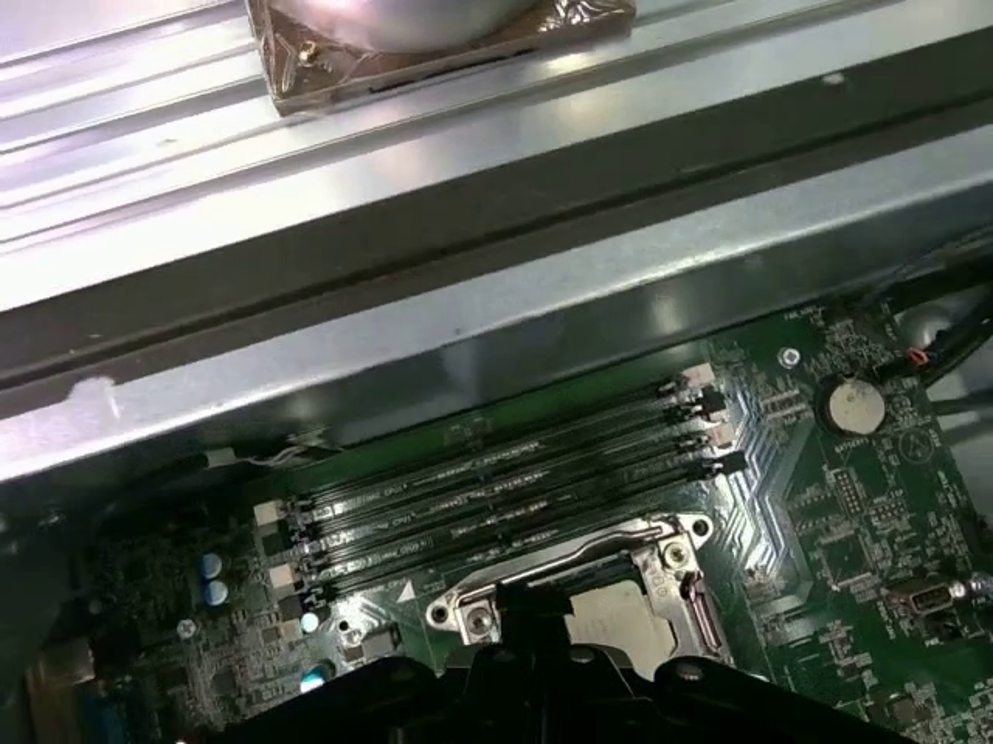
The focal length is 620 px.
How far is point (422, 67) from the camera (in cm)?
26.0
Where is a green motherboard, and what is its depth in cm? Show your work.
Pixel: (843, 523)
Endpoints: (151, 524), (982, 524)
Size in pixels = 982 − 151 = 831 px
Real size ≈ 29.2 cm
Depth = focal length × real size / size in pixels = 620 × 29.2 / 831 = 21.8 cm
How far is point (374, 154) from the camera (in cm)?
26.0
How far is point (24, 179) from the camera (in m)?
0.26
